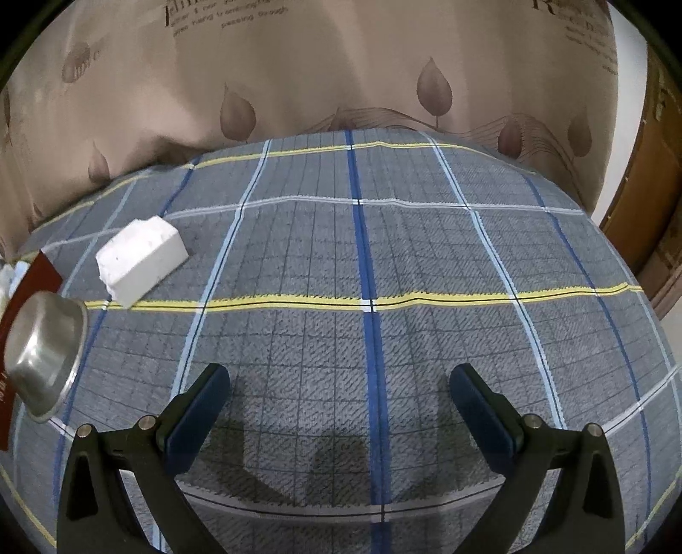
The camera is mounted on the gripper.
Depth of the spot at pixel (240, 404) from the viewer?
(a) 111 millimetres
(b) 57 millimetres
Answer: (a) 111 millimetres
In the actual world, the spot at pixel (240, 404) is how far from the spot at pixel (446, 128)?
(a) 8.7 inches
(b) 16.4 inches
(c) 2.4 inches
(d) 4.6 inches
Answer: (b) 16.4 inches
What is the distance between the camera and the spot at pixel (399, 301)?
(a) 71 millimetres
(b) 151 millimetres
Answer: (b) 151 millimetres
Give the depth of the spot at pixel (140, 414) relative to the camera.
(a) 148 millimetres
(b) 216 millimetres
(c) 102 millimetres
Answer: (c) 102 millimetres
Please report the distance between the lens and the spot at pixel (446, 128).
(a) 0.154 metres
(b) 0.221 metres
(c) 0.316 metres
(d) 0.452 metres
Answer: (c) 0.316 metres
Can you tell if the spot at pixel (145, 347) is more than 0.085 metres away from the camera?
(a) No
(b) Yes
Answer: (b) Yes
